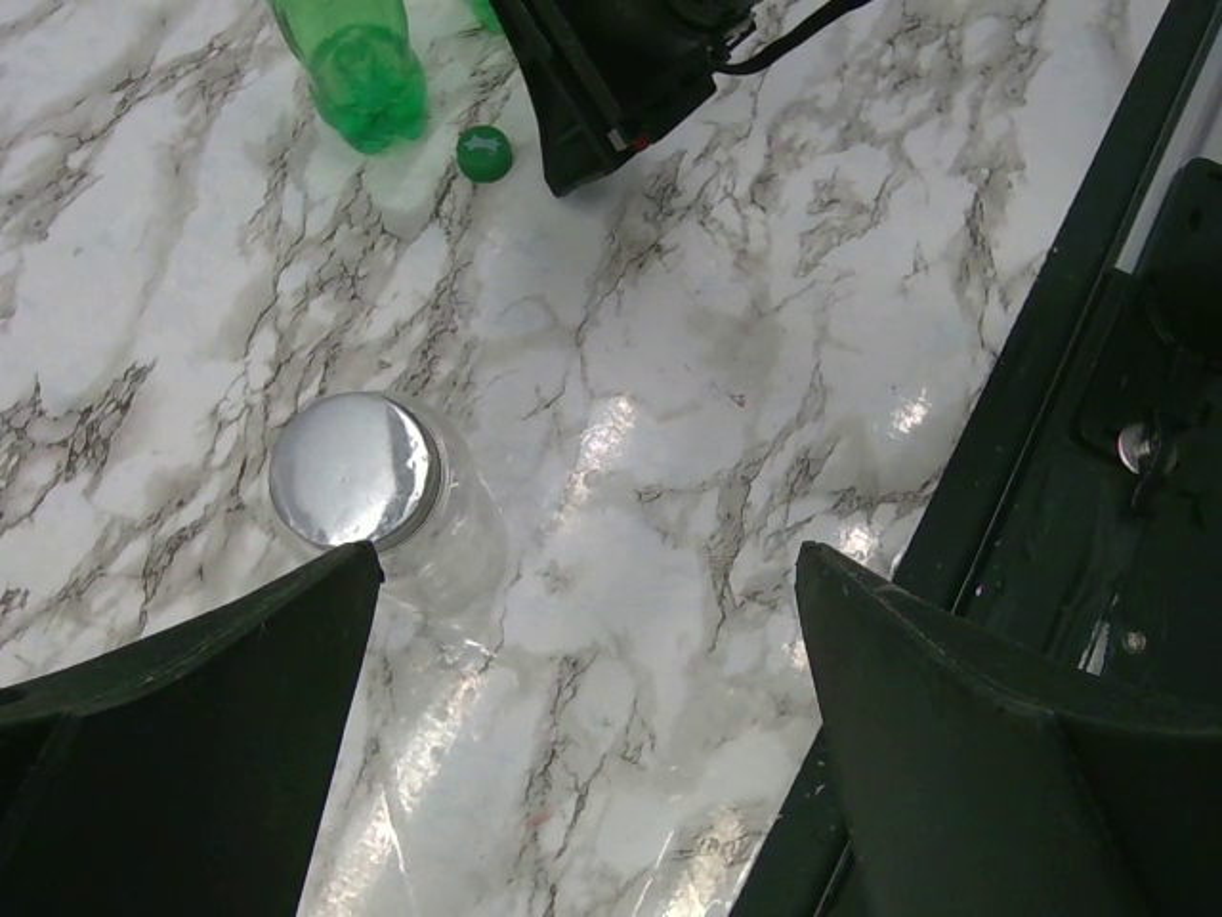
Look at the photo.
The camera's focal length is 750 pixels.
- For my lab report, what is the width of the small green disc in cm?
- approximately 3.0 centimeters
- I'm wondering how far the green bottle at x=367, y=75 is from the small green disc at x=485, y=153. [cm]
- approximately 6.8 centimeters
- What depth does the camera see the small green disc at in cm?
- approximately 40.4 centimeters
